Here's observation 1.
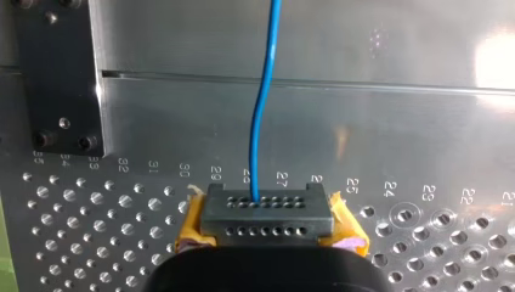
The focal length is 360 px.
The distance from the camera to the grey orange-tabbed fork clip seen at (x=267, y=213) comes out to 11 centimetres.
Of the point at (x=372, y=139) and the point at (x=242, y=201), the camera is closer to the point at (x=242, y=201).
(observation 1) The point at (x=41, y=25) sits 21 centimetres from the camera.
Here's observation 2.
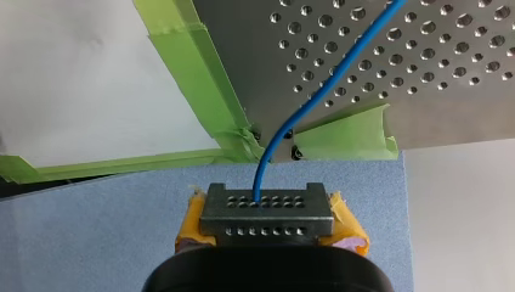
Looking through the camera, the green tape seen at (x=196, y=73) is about 28 centimetres away.
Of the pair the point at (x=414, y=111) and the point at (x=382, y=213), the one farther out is the point at (x=382, y=213).
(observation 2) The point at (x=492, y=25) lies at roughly 22 centimetres from the camera.
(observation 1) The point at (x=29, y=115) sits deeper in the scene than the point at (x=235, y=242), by 12 centimetres.
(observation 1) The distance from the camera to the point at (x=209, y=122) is 21 centimetres.
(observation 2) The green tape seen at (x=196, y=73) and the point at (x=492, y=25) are 20 centimetres apart.
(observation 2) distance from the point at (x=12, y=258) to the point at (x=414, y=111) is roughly 55 centimetres
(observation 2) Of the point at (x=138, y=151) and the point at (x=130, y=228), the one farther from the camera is the point at (x=130, y=228).
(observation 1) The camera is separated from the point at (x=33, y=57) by 21 centimetres.
